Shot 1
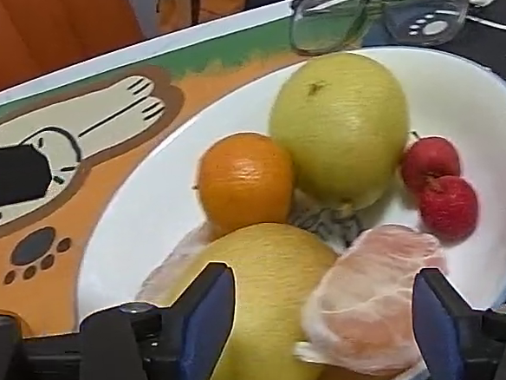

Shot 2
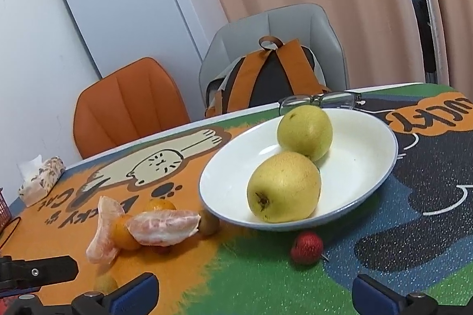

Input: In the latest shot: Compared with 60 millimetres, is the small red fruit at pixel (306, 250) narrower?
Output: yes
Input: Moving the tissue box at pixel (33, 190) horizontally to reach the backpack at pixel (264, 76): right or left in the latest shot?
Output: right
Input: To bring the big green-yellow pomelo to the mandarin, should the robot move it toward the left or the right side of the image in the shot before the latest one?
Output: left
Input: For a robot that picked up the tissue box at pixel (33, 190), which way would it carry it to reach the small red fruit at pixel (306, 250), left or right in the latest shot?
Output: right
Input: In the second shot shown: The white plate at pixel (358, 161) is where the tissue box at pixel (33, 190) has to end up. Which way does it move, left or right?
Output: right
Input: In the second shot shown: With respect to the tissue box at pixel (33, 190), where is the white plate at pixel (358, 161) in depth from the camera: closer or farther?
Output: closer
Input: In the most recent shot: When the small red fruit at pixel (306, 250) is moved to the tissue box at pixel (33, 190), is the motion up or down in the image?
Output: up
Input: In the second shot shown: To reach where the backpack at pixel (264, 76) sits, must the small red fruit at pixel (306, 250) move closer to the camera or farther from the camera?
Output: farther
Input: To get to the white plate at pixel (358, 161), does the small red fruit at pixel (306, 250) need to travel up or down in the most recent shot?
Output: up
